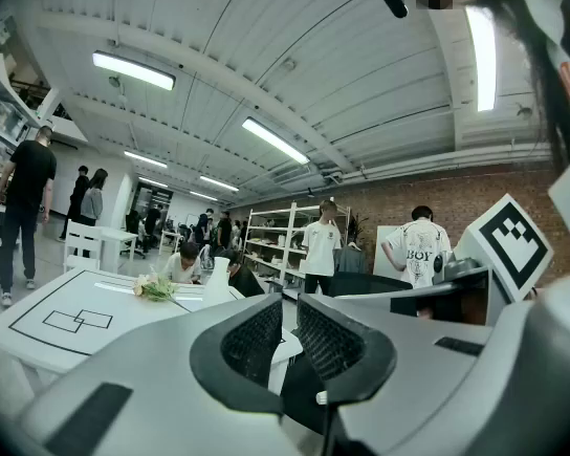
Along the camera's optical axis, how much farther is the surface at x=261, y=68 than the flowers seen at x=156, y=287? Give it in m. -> Subtracting the depth of the flowers seen at x=156, y=287 from that of the surface at x=261, y=68 gives 0.81 meters.
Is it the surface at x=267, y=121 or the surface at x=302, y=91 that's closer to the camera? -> In the comparison between the surface at x=267, y=121 and the surface at x=302, y=91, the closer to the camera is the surface at x=302, y=91.
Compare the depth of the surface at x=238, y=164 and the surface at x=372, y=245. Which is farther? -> Given the surface at x=238, y=164 and the surface at x=372, y=245, the farther one from the lens is the surface at x=238, y=164.
